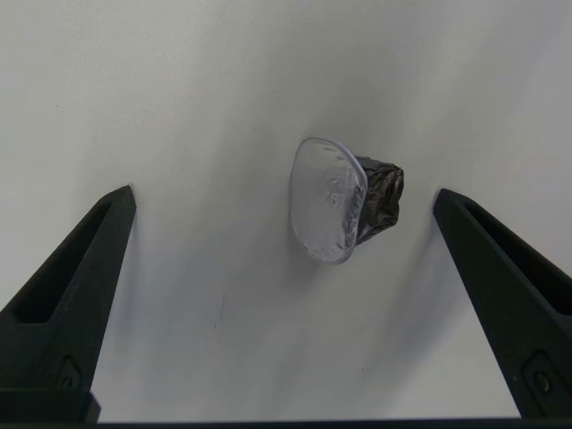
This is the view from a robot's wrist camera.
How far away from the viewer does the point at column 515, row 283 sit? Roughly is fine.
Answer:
9 cm
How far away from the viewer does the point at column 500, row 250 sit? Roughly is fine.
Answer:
9 cm
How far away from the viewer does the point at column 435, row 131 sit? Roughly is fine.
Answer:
12 cm
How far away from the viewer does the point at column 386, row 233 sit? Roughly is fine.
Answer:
13 cm
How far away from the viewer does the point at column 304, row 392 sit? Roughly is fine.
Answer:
16 cm
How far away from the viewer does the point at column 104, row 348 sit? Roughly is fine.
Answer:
15 cm
